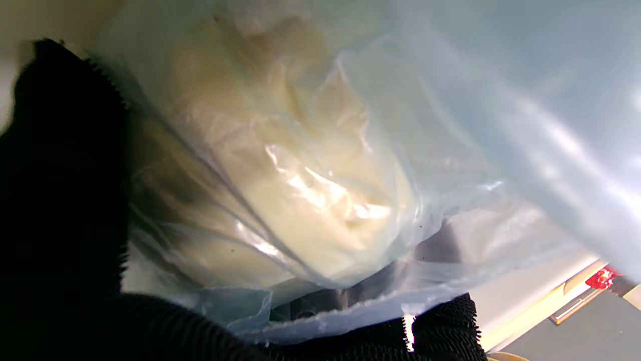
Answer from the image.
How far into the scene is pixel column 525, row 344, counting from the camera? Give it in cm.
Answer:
25.6 cm
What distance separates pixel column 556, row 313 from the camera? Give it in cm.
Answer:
27.1 cm
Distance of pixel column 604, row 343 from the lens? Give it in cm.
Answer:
24.7 cm
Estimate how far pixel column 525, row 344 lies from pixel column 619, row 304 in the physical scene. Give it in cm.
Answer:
10.8 cm
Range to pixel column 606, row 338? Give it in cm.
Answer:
24.9 cm
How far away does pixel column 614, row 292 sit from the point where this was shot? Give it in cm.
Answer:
27.1 cm
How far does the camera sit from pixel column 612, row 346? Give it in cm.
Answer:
24.5 cm
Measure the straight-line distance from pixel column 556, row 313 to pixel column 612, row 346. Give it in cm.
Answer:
4.6 cm
